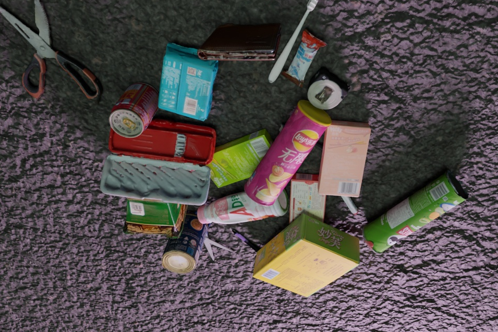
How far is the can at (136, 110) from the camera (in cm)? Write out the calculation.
Edges: (151, 85), (119, 135)
Actual span ≈ 10.7 cm
Apparent span = sqrt((151 - 119)^2 + (135 - 85)^2) = 59 px
Focal length ≈ 480 px
Distance = focal length * actual span / apparent span = 480 * 10.7 / 59 = 87.1 cm
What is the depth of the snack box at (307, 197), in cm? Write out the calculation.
Edges: (297, 173), (297, 216)
Actual span ≈ 9.5 cm
Apparent span = 216 - 173 = 43 px
Distance = focal length * actual span / apparent span = 480 * 9.5 / 43 = 106.0 cm
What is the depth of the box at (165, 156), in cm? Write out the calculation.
Edges: (105, 159), (210, 174)
Actual span ≈ 20.5 cm
Apparent span = sqrt((210 - 105)^2 + (174 - 159)^2) = 106 px
Distance = focal length * actual span / apparent span = 480 * 20.5 / 106 = 92.8 cm
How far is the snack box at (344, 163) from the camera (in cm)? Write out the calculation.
Edges: (349, 121), (338, 195)
Actual span ≈ 14.7 cm
Apparent span = sqrt((349 - 338)^2 + (195 - 121)^2) = 75 px
Distance = focal length * actual span / apparent span = 480 * 14.7 / 75 = 94.1 cm
